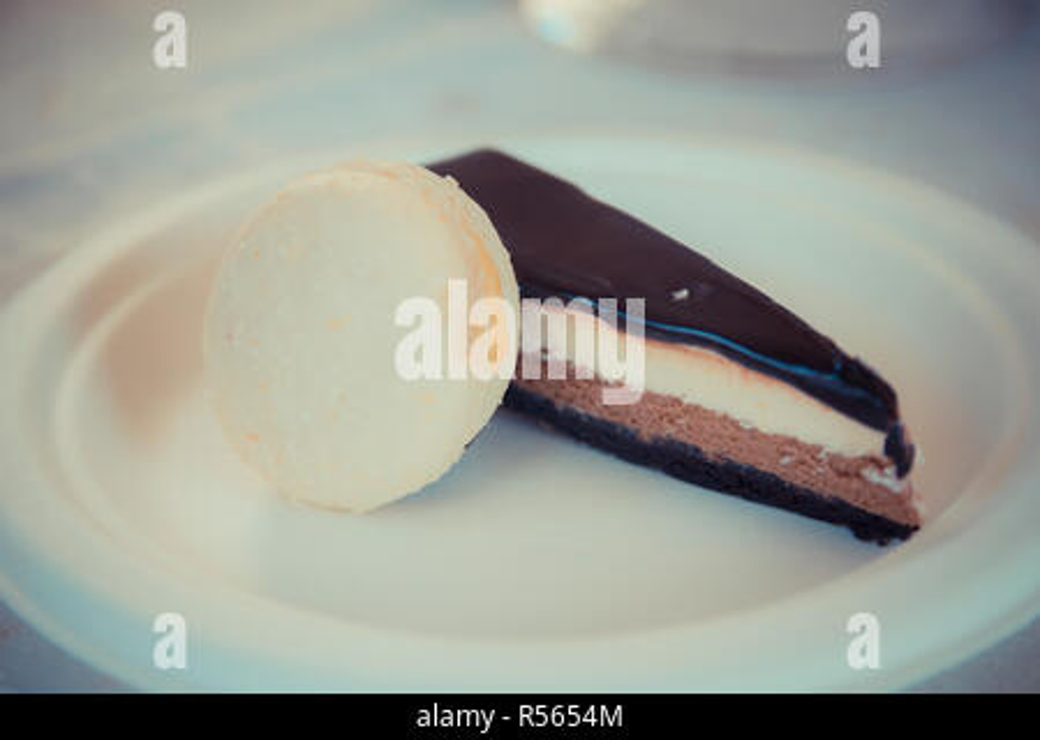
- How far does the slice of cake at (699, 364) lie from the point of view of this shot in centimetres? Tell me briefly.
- Estimated at 22.1 centimeters.
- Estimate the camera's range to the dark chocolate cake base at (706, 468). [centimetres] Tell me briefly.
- Approximately 22.7 centimeters.
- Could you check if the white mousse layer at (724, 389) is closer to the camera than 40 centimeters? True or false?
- true
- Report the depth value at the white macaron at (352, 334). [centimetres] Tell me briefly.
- It's about 20.7 centimeters away.
